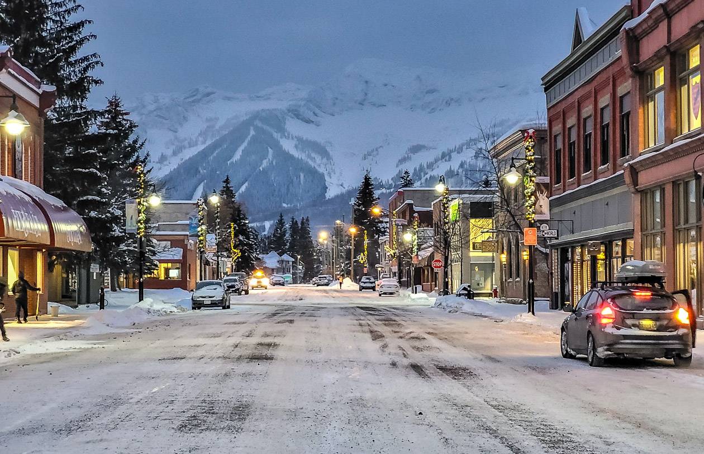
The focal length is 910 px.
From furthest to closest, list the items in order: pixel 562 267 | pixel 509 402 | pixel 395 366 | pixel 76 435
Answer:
pixel 562 267
pixel 395 366
pixel 509 402
pixel 76 435

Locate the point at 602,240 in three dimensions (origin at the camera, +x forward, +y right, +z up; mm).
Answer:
(37031, 10147, -544)

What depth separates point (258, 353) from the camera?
20.0 m

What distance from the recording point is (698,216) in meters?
27.1

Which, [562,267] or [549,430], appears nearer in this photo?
[549,430]

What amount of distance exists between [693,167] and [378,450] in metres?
20.4

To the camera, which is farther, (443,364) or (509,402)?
(443,364)

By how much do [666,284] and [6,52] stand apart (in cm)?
2340

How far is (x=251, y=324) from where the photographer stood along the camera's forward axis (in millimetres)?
31609

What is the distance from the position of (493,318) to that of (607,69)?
11.1m

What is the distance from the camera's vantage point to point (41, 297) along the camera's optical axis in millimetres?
37219

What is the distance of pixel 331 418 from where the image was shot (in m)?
10.9

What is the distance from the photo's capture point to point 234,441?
939 centimetres

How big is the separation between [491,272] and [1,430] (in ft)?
225

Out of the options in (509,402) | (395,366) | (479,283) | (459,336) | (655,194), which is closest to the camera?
(509,402)

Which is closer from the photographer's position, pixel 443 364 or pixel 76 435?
pixel 76 435

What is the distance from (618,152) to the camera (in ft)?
116

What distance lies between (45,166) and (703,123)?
100 ft

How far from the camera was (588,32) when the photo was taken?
39406mm

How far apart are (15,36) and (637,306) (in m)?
35.4

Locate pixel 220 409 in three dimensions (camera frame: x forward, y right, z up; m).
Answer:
(11.64, -1.67, -2.33)

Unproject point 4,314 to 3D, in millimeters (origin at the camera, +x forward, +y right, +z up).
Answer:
(33781, -12856, -3227)

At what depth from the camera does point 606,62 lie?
36.5 metres
